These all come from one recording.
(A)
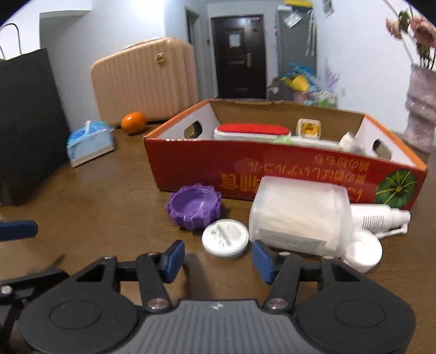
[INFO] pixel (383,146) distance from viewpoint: 0.23 meters
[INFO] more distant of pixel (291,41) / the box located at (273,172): Pixel (291,41)
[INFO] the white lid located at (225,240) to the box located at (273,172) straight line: 0.08 meters
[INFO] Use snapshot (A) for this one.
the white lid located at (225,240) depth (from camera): 0.17 meters
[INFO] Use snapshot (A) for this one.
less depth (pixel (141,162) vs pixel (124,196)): Pixel (124,196)
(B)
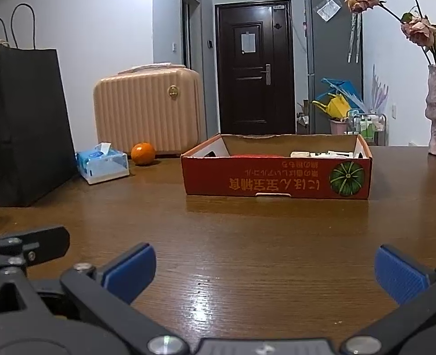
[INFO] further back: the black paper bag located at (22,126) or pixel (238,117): Pixel (238,117)
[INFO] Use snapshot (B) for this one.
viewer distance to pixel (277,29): 4.59 meters
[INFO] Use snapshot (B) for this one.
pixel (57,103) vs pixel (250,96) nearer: Pixel (57,103)
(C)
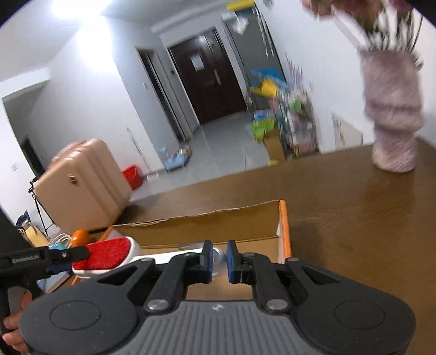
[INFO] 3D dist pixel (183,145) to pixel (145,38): 2.32 meters
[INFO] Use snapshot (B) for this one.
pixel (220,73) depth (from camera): 4.97 meters
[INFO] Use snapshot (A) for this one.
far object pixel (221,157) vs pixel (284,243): Pixel (221,157)
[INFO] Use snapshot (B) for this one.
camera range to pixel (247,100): 5.00 meters
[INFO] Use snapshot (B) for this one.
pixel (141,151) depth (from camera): 0.83 meters
